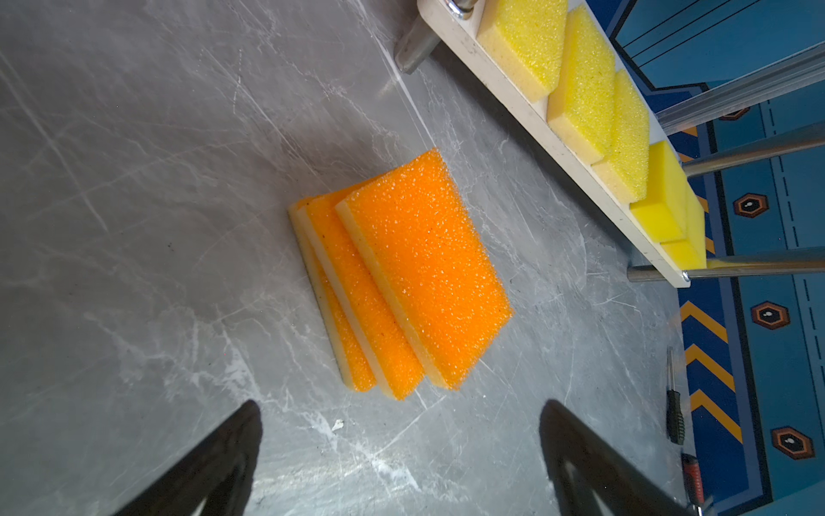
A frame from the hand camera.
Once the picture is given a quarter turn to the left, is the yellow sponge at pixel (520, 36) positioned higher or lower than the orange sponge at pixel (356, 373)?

Higher.

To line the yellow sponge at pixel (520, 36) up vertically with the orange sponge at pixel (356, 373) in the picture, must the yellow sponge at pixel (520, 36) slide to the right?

No.

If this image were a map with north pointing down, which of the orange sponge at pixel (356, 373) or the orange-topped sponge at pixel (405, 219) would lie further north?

The orange sponge.

